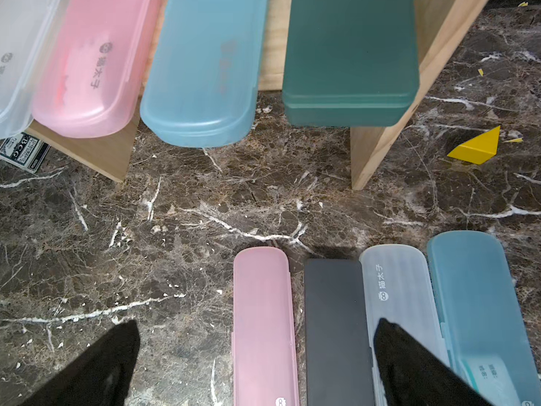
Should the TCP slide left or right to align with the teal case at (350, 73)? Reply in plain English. Measured against the claw, the teal case at (350, 73) lies right.
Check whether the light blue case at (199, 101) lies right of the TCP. Nope
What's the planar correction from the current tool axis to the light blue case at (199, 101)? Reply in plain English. To center the light blue case at (199, 101) on the tool axis, the gripper moves 3.4 centimetres to the left and 6.7 centimetres up.
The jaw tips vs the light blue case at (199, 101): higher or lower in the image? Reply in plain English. In the image, the jaw tips appear lower than the light blue case at (199, 101).
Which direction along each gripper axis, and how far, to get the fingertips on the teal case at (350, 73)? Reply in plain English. The TCP reaches the teal case at (350, 73) after a tool-frame translation of 5.1 centimetres to the right, 8.2 centimetres up and 8.1 centimetres forward.
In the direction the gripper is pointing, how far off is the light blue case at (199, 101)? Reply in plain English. Counting only the direction the gripper points, the light blue case at (199, 101) is ahead of the jaw tips by 9.5 centimetres.
